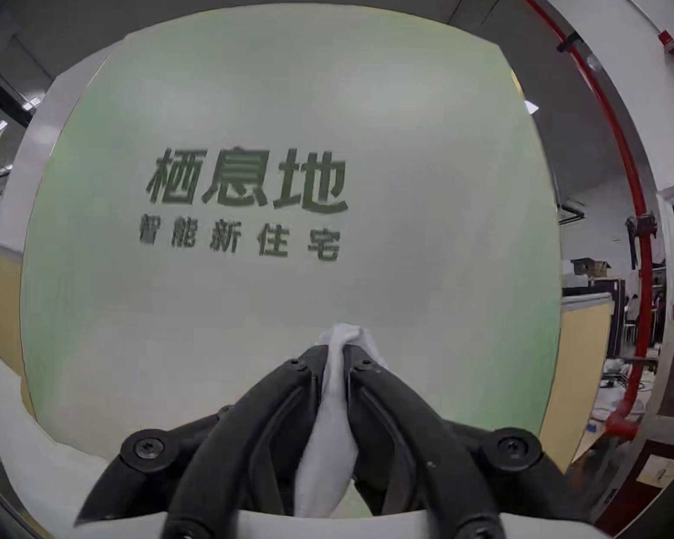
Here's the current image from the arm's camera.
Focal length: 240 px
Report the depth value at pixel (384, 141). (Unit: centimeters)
34.3
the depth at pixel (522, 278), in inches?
13.6
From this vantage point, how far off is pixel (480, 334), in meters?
0.327
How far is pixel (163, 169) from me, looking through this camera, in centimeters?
29.2
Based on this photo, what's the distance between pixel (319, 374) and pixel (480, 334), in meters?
0.328
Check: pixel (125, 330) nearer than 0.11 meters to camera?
Nope
